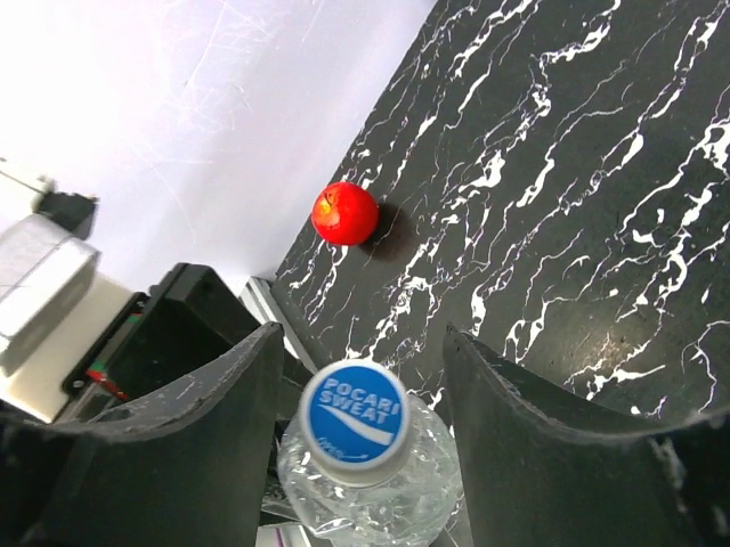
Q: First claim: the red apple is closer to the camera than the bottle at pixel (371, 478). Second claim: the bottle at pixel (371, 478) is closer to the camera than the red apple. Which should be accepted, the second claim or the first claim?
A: the second claim
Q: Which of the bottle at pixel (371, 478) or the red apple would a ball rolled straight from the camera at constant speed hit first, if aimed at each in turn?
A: the bottle
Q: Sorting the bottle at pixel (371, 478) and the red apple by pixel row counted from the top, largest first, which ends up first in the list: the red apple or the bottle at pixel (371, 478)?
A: the bottle
